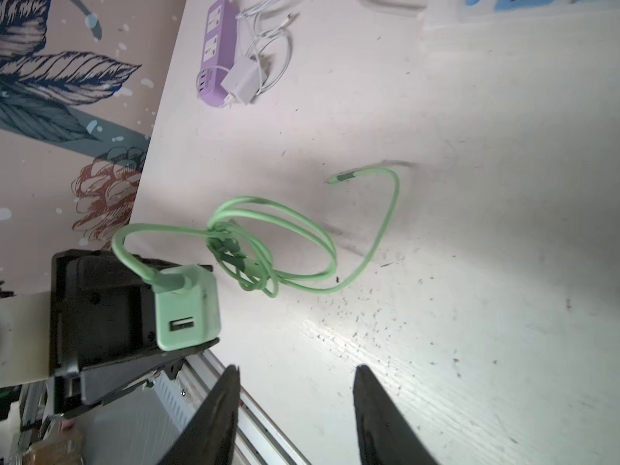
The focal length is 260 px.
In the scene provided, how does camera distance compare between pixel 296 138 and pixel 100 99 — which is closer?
pixel 296 138

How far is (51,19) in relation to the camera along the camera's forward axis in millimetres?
465

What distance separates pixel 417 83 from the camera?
0.251 m

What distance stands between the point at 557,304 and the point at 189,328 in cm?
23.3

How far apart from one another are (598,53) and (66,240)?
862 millimetres

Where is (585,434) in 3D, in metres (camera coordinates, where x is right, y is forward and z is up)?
(0.168, 0.169, -0.116)

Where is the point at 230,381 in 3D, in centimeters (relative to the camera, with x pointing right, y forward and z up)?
(-2.6, 8.3, -4.5)

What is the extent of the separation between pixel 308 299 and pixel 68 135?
2.047 feet

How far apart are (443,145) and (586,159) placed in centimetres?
8.8

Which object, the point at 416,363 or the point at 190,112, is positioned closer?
the point at 416,363

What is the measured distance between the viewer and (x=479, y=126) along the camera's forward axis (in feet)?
0.718

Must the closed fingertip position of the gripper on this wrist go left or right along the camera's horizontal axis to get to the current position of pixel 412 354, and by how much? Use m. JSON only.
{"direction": "right", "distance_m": 0.093}

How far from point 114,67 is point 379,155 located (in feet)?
2.105

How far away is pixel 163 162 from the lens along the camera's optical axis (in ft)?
1.760

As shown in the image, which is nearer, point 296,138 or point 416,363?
point 416,363

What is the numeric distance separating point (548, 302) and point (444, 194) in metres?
0.098

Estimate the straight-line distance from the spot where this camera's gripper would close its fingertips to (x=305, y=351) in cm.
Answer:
20.6

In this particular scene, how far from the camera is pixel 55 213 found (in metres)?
0.546

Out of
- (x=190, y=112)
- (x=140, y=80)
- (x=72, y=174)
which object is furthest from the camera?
(x=140, y=80)

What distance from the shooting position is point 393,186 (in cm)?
25.3

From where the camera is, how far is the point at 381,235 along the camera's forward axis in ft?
0.835

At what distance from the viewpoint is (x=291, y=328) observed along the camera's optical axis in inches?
11.89

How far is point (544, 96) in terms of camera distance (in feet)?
0.650

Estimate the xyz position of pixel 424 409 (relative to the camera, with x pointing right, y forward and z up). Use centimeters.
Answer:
(9.3, 21.8, -13.4)

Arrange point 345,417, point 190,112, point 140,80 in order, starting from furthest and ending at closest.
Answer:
point 140,80
point 190,112
point 345,417

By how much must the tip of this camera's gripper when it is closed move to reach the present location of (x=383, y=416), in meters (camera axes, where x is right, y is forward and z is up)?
(0.025, -0.024, 0.003)

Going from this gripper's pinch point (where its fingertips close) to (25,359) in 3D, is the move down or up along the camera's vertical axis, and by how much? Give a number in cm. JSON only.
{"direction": "down", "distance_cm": 1.9}
